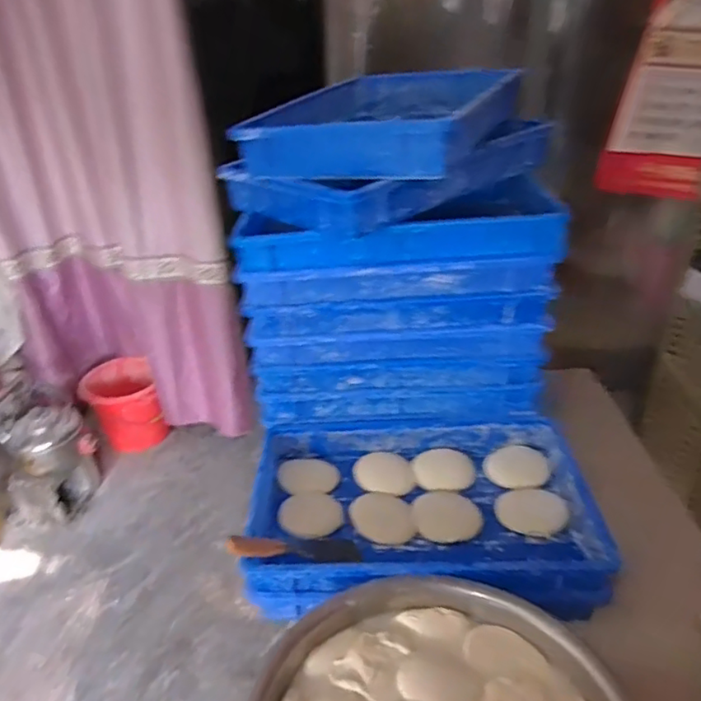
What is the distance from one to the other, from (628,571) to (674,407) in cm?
63.4

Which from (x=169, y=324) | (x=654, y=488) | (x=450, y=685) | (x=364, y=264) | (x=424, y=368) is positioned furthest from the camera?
(x=169, y=324)

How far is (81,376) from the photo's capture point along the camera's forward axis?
2340mm

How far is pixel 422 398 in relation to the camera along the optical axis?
99.5 cm

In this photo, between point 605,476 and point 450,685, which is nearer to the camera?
point 450,685

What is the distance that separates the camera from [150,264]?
77.34 inches

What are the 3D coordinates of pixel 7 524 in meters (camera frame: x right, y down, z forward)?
(-1.234, 0.625, 2.011)

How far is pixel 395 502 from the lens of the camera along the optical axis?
0.921m

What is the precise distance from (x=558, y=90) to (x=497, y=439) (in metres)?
1.030

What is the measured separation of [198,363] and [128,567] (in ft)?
2.474

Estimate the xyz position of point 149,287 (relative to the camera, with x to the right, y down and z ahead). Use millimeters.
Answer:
(-690, -214, 2002)

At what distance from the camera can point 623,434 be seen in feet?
3.913

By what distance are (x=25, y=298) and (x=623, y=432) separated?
6.426 feet

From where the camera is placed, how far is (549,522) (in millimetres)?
849

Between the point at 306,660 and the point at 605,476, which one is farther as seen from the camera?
the point at 605,476

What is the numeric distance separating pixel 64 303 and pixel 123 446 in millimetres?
606

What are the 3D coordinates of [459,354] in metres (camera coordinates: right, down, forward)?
(0.168, 0.009, 0.952)

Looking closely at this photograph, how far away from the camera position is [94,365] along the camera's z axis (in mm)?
2419

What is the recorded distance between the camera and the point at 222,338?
213.0 cm

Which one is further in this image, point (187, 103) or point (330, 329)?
point (187, 103)

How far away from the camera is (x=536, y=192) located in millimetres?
967

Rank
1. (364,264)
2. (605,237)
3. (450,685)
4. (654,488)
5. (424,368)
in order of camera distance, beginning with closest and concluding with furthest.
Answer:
(450,685) → (364,264) → (424,368) → (654,488) → (605,237)

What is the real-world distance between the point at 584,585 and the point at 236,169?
0.739 m
